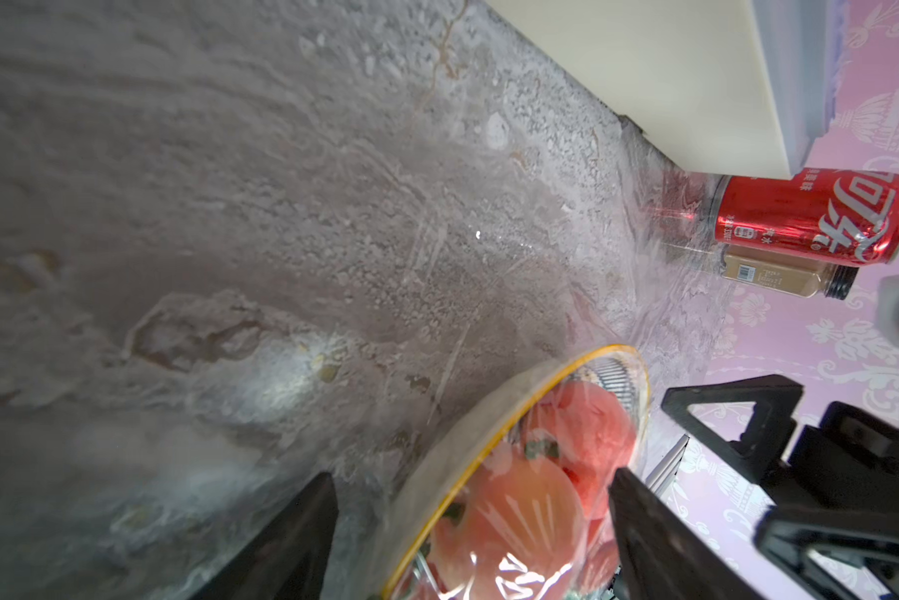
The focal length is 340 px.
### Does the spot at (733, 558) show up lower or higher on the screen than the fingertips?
lower

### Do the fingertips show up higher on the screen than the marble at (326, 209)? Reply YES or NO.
NO

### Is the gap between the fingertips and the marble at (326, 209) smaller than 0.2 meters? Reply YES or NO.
YES

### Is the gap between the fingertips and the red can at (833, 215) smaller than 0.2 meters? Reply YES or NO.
NO

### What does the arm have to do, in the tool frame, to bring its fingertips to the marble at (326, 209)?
left by 0.035 meters, then up by 0.069 meters, then forward by 0.018 meters

